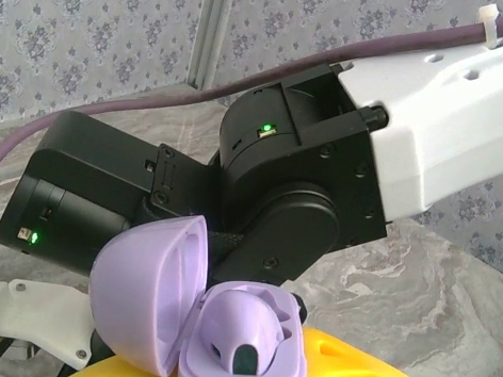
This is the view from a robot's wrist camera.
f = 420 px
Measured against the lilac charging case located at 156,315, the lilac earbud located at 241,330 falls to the right in the image.
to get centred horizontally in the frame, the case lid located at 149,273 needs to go right.
